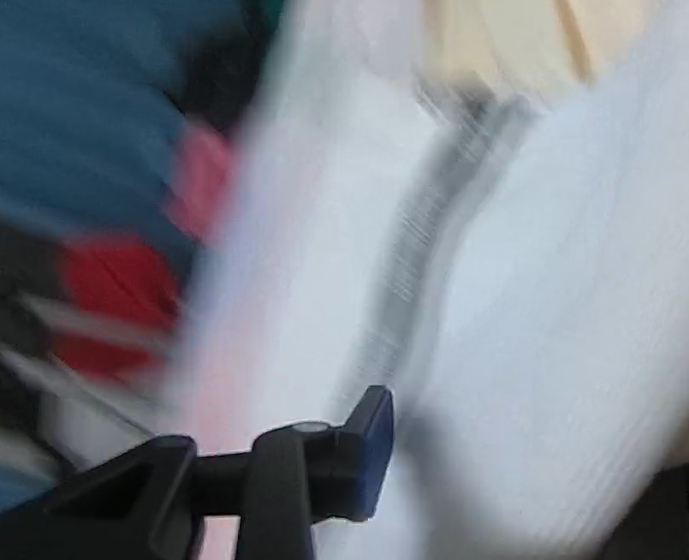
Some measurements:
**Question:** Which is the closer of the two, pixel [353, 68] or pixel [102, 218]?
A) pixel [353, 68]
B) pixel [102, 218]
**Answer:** A)

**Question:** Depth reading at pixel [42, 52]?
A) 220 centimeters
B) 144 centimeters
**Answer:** B)

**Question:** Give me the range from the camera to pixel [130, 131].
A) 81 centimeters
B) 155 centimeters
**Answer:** B)

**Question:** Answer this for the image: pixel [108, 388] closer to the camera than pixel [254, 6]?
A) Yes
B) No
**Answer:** B)

